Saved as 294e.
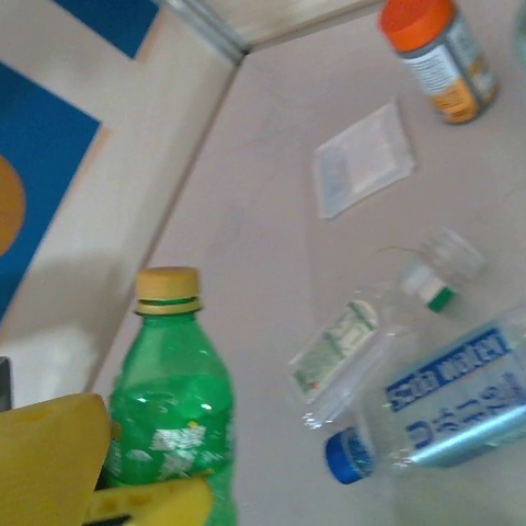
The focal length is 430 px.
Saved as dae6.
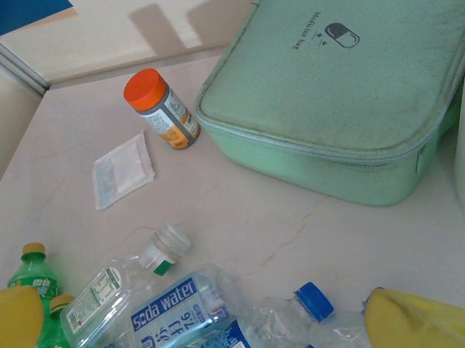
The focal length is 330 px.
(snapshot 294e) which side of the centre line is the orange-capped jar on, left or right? right
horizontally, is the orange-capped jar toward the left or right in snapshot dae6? left
